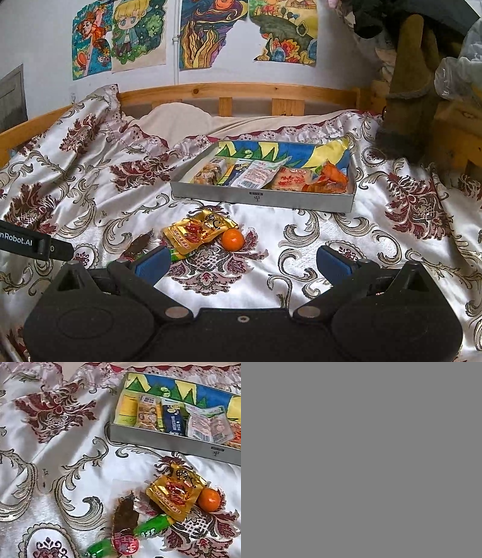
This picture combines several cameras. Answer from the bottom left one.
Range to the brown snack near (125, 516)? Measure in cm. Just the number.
28
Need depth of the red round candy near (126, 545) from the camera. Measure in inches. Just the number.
10
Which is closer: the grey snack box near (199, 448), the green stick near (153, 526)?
green stick
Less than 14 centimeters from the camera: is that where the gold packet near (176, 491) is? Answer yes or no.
No.
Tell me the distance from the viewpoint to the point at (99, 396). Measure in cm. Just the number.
51
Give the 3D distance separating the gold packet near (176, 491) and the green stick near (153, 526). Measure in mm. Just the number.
66
